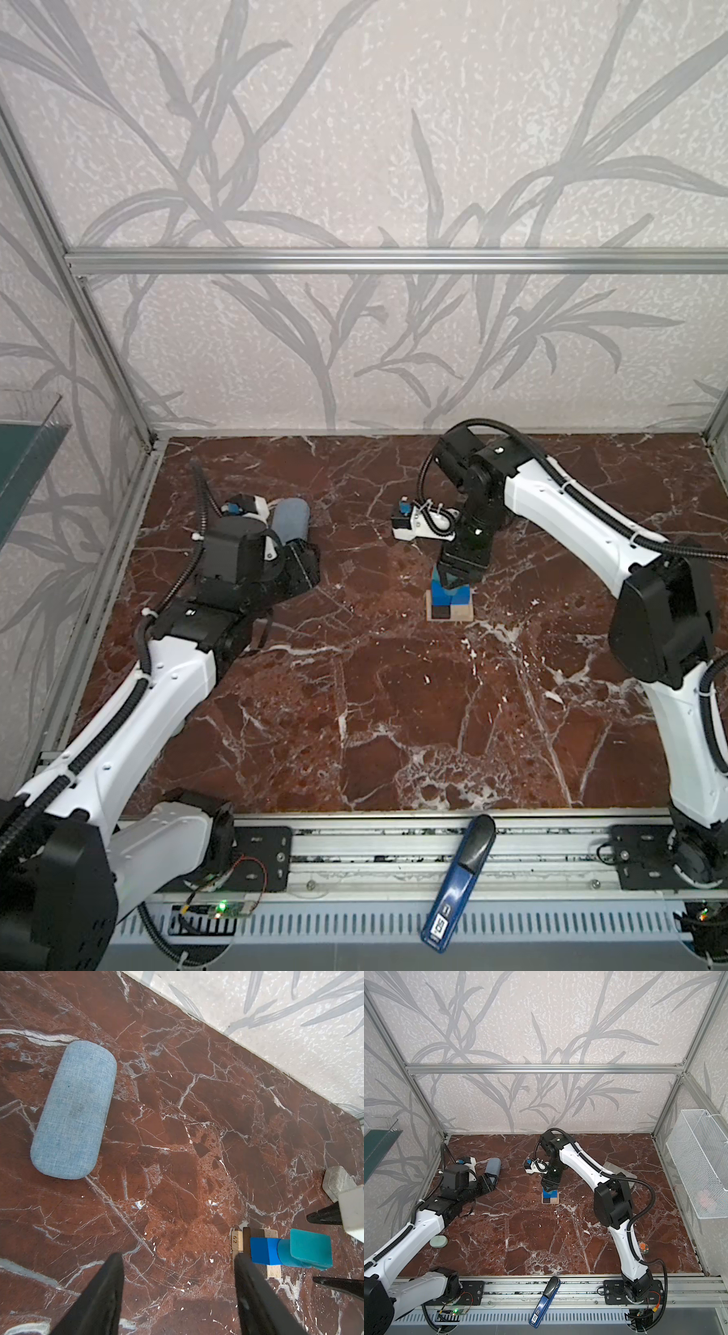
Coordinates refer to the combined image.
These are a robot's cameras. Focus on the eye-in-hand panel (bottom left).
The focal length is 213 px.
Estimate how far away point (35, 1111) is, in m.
0.236
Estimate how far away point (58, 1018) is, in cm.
28.3
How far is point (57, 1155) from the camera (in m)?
0.204
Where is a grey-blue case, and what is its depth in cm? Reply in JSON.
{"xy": [73, 1110], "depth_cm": 21.9}
